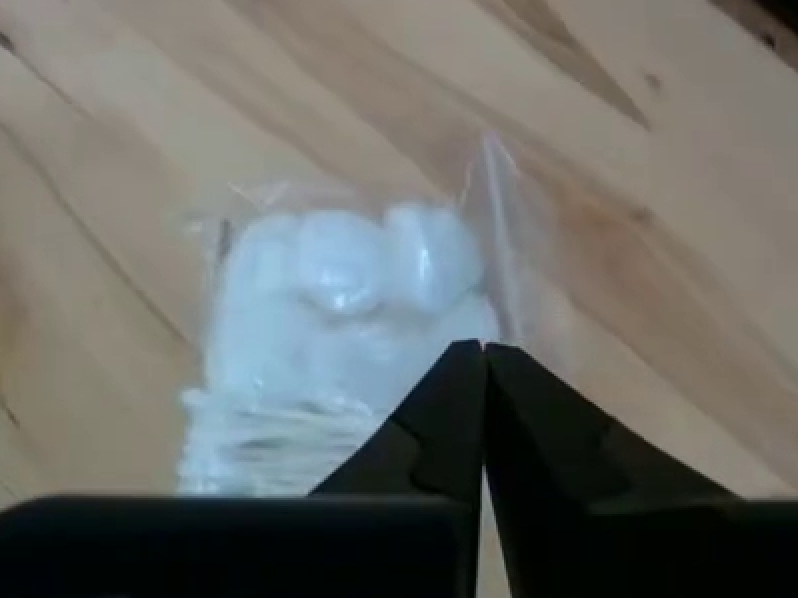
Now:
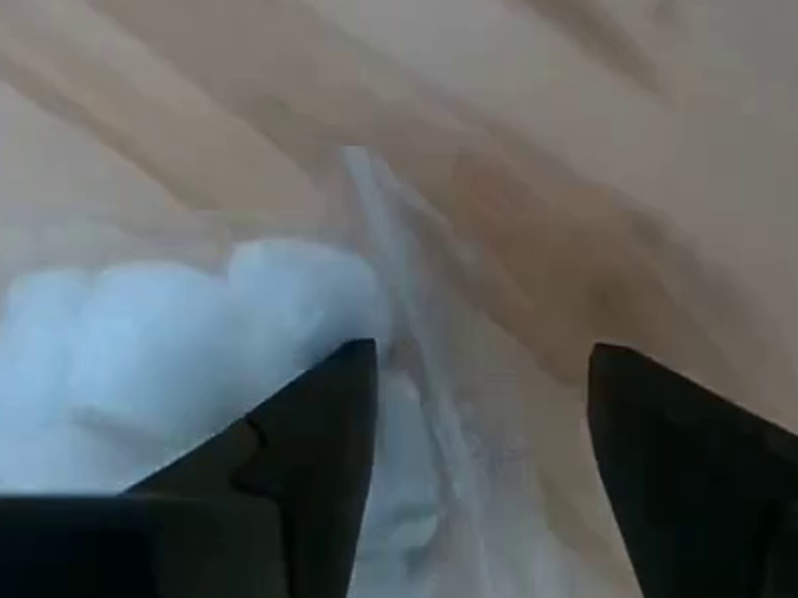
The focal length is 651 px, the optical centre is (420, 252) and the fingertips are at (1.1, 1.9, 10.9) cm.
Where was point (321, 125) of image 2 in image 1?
[428, 138]
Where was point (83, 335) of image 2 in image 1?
[294, 255]
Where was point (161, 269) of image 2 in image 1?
[340, 218]
